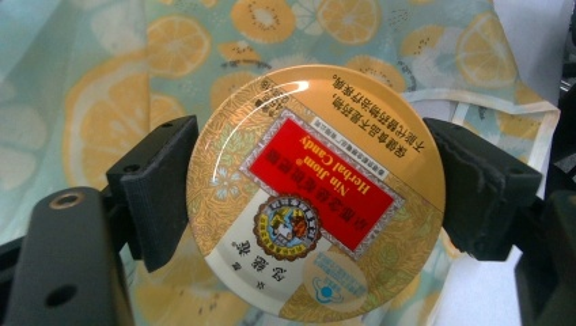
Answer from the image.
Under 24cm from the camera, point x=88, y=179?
yes
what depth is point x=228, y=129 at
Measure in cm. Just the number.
7.4
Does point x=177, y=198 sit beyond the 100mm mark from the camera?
no
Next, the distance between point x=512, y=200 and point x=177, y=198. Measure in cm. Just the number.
8.1
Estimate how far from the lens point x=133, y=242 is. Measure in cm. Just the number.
7.3
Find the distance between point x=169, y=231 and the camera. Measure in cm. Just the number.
7.7
